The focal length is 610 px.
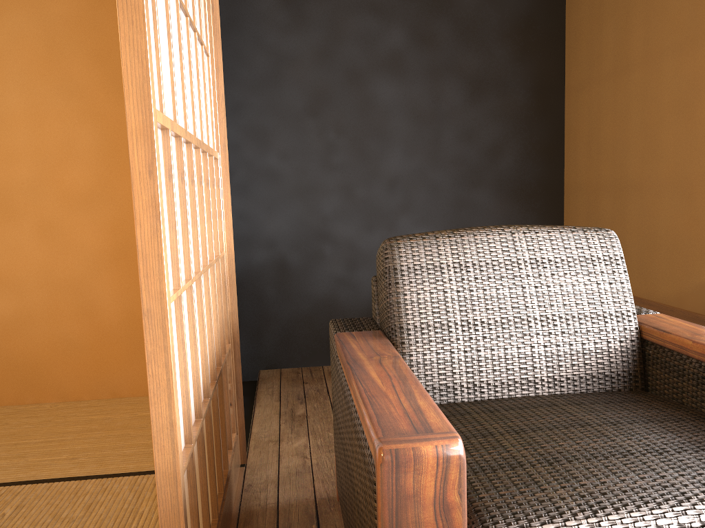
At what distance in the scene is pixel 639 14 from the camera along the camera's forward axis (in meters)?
2.44

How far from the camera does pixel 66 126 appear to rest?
102 inches

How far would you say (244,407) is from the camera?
272 cm

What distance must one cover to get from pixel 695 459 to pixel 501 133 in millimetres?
2341

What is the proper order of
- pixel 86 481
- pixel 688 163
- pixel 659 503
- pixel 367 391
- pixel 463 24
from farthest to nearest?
pixel 463 24
pixel 688 163
pixel 86 481
pixel 367 391
pixel 659 503

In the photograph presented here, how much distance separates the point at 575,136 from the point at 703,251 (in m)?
1.08

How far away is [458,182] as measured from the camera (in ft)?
10.2

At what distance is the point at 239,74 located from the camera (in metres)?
2.92

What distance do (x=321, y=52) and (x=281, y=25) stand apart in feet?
0.74

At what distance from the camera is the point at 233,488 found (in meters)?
1.74

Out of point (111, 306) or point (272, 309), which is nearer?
point (111, 306)

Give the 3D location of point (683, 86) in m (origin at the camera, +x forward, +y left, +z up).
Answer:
(2.20, -1.19, 0.68)

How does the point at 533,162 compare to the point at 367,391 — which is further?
the point at 533,162

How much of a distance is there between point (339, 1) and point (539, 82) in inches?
42.4

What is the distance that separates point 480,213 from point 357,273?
706mm

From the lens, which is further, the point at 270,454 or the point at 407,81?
the point at 407,81

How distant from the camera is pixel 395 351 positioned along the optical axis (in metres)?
1.31

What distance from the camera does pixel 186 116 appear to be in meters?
1.32

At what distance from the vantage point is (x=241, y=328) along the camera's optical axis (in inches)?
121

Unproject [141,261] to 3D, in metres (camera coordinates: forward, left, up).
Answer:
(0.93, 0.32, 0.02)

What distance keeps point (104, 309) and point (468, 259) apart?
6.04ft

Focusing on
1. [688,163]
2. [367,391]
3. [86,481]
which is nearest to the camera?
[367,391]

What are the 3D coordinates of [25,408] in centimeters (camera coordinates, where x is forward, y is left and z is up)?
(265, 142, -57)
